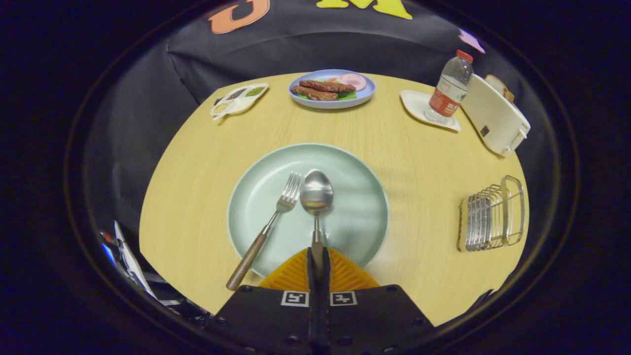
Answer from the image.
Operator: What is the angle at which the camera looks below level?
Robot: 62 degrees.
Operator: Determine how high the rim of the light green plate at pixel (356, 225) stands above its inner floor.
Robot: 0.9 inches.
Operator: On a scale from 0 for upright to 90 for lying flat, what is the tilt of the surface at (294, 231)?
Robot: 89 degrees.
